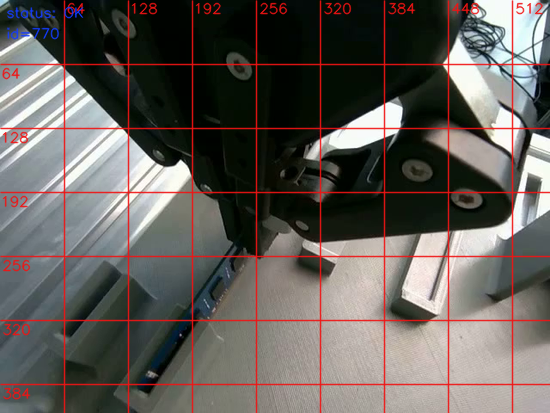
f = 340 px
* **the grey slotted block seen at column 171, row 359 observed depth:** 119 mm
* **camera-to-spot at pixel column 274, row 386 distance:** 135 mm
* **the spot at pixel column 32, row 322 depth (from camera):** 149 mm
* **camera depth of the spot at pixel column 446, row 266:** 153 mm
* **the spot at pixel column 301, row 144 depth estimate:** 89 mm
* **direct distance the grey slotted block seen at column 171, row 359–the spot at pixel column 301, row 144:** 87 mm
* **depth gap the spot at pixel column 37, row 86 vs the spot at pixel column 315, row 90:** 158 mm
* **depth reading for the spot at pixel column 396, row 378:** 138 mm
